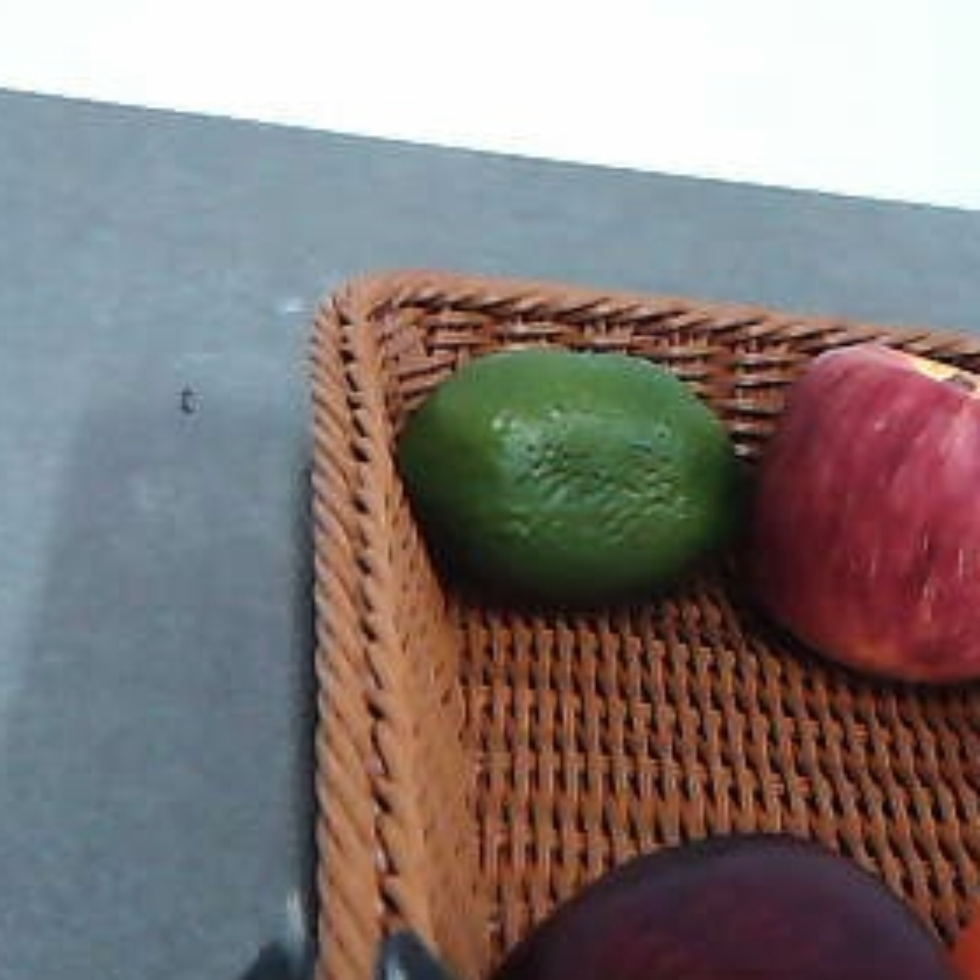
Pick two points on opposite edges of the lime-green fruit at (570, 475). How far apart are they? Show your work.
Physical span ≈ 5.7 cm
Edge pixels: (570, 351), (570, 603)
Span in pixels = 603 − 351 = 252 px
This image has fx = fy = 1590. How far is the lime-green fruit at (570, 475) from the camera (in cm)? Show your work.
Depth = focal length × physical span ÷ span in pixels = 1590 × 5.7 ÷ 252 = 36.0 cm
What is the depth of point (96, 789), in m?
0.319
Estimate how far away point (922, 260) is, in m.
0.682
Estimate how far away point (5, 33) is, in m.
0.696
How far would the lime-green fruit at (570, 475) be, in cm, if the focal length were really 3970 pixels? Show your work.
Depth = focal length × physical span ÷ span in pixels = 3970 × 5.7 ÷ 252 = 89.8 cm
